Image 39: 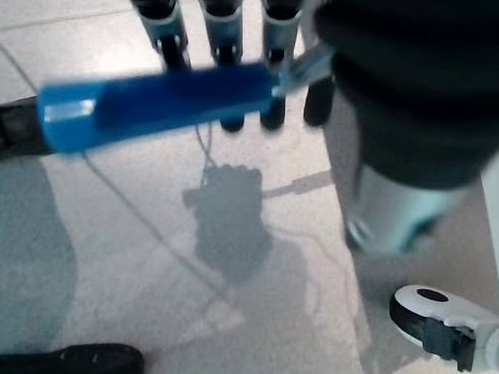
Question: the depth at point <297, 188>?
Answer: 481 millimeters

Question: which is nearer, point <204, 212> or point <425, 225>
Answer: Point <425, 225>

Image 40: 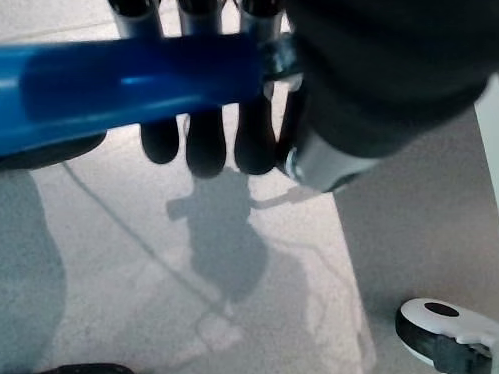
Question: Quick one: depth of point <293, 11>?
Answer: 68 millimeters

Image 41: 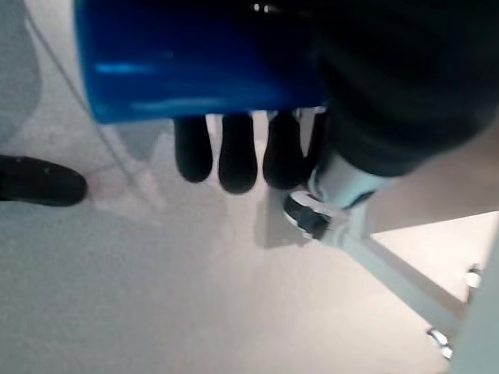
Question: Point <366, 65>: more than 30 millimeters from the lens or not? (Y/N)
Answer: Y

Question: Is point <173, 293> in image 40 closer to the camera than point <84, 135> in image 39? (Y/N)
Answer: N

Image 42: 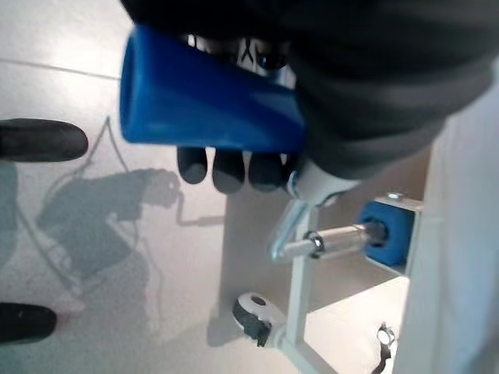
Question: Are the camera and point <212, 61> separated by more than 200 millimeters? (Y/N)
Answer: N

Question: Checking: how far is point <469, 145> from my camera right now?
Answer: 190 millimeters

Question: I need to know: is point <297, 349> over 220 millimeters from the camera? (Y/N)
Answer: Y

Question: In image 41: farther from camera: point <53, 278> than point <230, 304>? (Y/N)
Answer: N

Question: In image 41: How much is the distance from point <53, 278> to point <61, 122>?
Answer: 279 millimeters

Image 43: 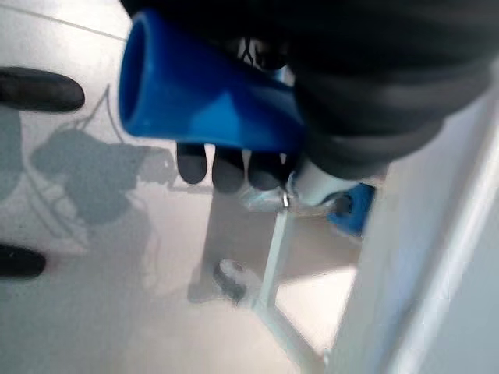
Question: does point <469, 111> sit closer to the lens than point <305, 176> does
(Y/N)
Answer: N

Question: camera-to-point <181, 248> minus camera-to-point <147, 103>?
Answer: 571 millimeters

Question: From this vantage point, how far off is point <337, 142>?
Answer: 72 millimeters

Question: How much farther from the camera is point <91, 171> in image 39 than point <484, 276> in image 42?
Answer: 233 millimeters

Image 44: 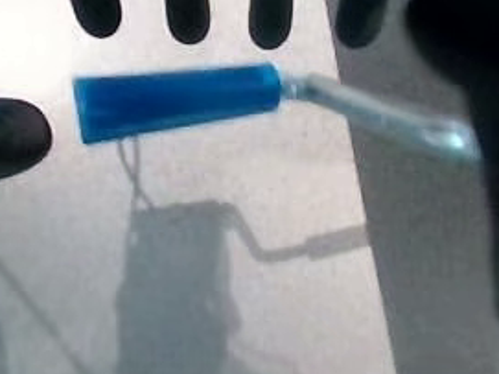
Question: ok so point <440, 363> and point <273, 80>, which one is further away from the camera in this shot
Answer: Point <440, 363>

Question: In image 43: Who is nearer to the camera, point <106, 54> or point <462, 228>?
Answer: Point <462, 228>

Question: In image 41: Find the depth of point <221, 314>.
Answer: 713 millimeters

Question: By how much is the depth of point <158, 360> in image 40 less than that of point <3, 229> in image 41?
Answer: 88 millimeters

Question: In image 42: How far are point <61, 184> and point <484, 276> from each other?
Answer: 586 millimeters

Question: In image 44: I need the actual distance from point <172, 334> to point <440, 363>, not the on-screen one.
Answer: 302 millimeters

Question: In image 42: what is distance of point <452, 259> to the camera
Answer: 197 millimeters

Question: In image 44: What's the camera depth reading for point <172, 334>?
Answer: 543 millimeters

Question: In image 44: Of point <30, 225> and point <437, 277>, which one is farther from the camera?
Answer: Point <437, 277>

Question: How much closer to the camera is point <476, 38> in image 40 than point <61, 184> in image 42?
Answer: 379 millimeters

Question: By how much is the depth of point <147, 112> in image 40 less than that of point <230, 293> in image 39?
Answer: 369 millimeters

